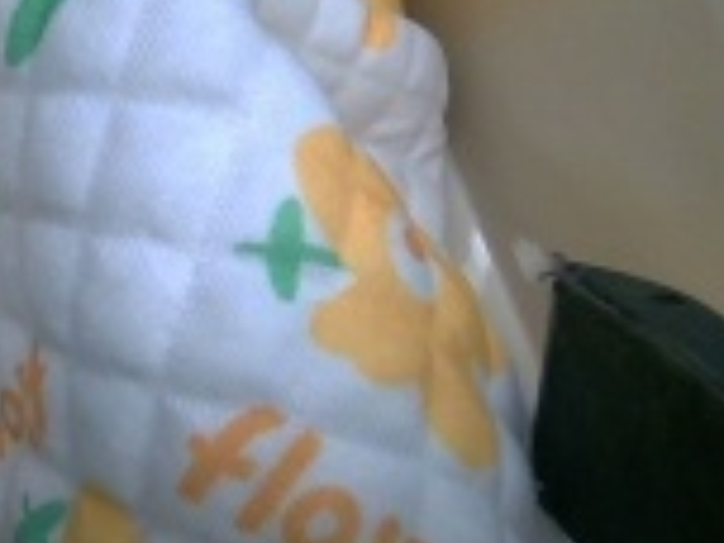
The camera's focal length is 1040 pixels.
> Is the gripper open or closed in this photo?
It can't be determined, because no gripper fingers are clearly visible.
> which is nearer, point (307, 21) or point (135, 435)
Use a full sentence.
Of point (135, 435) and point (307, 21), the one nearer the lens is point (135, 435).
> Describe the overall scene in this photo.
A pale, quilted fabric printed with yellow-orange flowers, green leaf-like shapes and orange lettering fills much of the view. A dark object with a straight edge stands at the lower right, in front of a plain beige-brown background. The picture is somewhat blurry.
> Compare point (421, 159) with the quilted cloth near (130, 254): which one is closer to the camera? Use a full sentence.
Of point (421, 159) and the quilted cloth near (130, 254), the shallower in depth is the quilted cloth near (130, 254).
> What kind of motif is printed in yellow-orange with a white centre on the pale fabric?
A flower
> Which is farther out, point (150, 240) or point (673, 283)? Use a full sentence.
Of point (150, 240) and point (673, 283), the camera is farther from point (673, 283).
